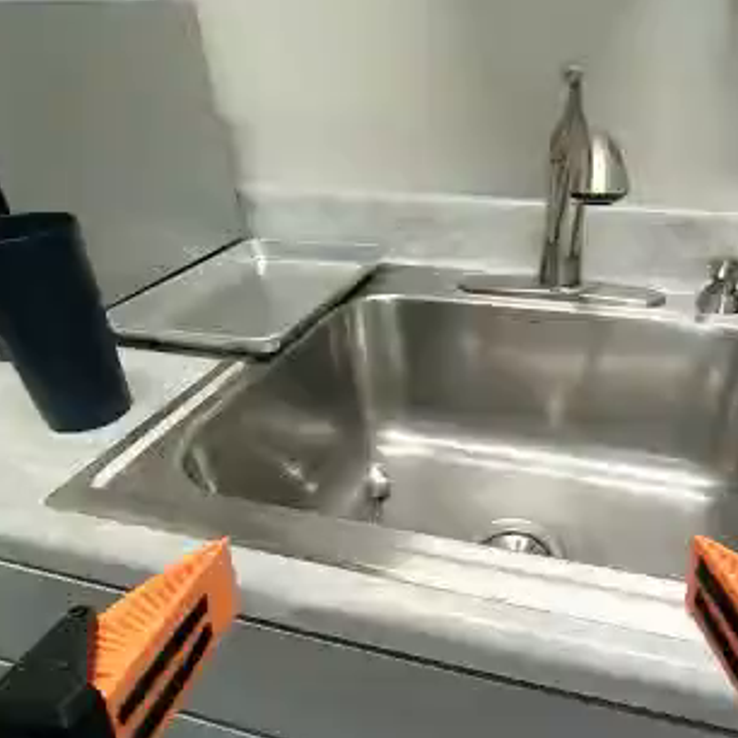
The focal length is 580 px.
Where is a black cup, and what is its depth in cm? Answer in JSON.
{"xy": [25, 266], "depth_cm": 41.5}
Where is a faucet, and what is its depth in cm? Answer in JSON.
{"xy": [587, 170], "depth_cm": 47.9}
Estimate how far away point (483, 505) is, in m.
0.73
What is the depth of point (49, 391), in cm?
47.4
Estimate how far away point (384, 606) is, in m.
0.34
